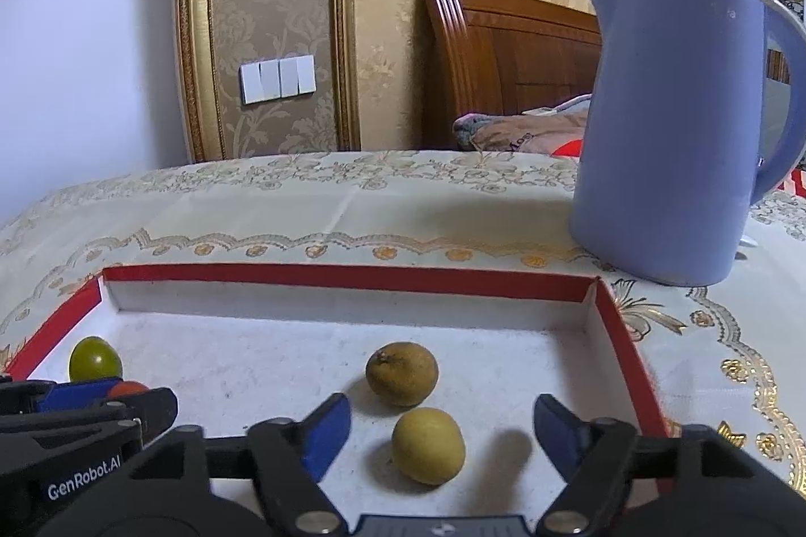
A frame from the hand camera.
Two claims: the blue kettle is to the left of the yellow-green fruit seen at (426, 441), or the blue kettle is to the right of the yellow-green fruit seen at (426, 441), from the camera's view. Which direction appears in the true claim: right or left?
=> right
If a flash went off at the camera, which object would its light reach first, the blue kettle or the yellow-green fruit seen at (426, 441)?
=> the yellow-green fruit
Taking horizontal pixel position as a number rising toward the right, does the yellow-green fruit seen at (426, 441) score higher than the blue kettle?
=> no
